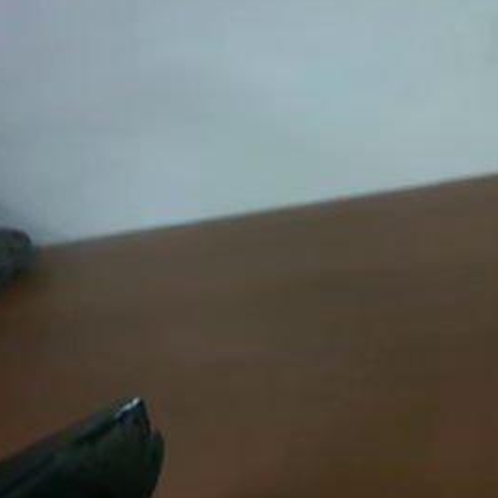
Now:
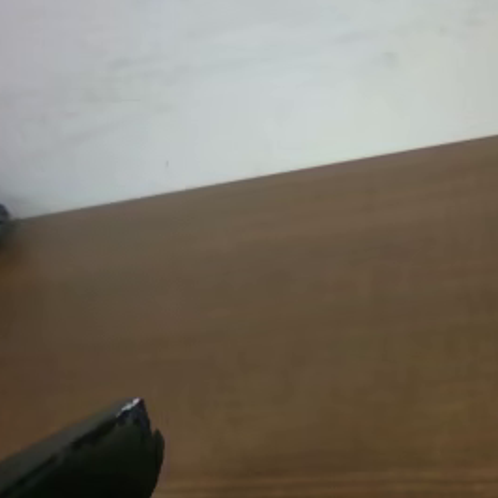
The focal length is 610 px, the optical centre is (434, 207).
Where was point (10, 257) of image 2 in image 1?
[31, 285]
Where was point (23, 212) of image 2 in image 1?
[45, 240]
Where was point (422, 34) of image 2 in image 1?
[438, 73]
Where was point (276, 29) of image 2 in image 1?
[296, 65]
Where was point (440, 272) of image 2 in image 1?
[454, 309]
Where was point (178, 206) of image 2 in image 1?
[196, 237]
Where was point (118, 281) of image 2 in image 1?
[136, 311]
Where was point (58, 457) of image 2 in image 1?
on the gripper
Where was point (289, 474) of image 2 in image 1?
out of view
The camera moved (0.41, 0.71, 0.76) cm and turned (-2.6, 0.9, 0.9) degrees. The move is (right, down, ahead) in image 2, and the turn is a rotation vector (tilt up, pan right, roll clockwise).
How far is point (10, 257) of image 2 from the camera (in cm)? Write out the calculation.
In image 1: (31, 285)
Lens distortion: too large to triangulate
Depth by eye ≈ 61.3 cm
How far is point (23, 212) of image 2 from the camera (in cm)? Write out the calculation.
In image 1: (45, 240)
Lens distortion: too large to triangulate
Depth by eye ≈ 69.6 cm
